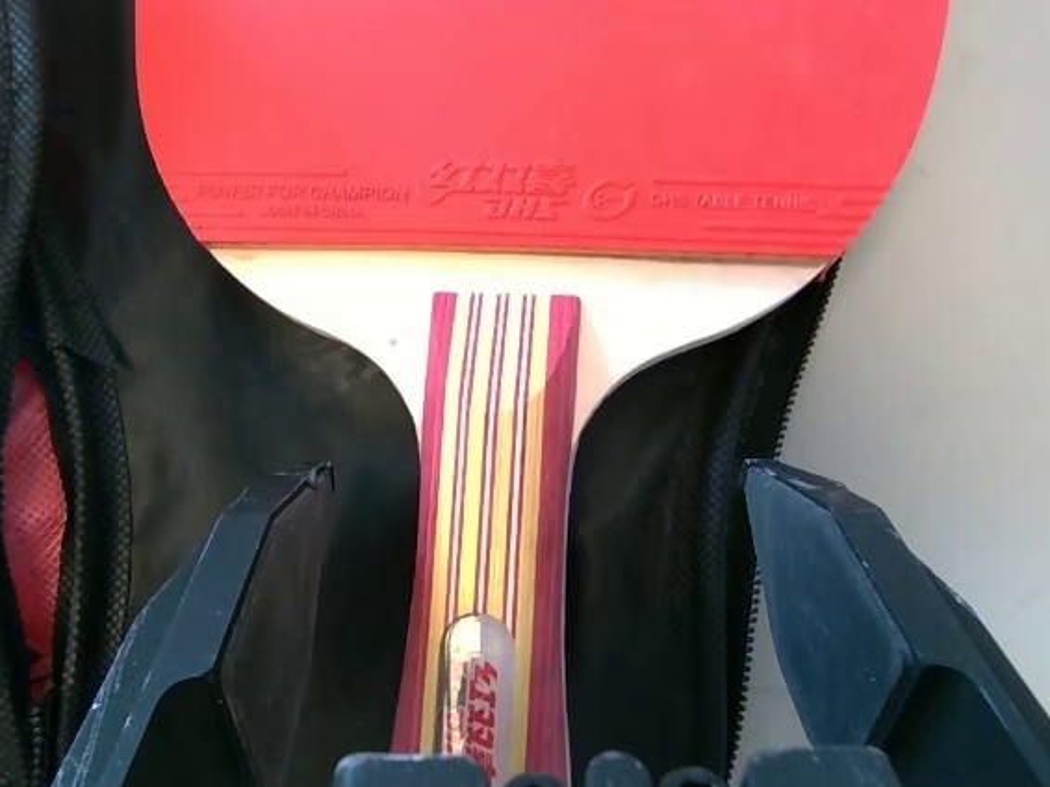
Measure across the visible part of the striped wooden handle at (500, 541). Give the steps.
Actual size ≈ 2.3 cm
Edges: (419, 539), (564, 543)
Apparent size = sqrt((564 - 419)^2 + (543 - 539)^2) = 145 px
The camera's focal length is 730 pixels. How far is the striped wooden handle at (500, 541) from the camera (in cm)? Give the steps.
Depth = focal length * actual size / apparent size = 730 * 2.3 / 145 = 11.6 cm
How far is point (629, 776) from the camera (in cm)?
6.1
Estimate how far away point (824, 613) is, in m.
0.095
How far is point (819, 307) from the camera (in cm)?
12.2
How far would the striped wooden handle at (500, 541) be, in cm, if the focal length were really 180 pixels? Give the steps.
Depth = focal length * actual size / apparent size = 180 * 2.3 / 145 = 2.9 cm
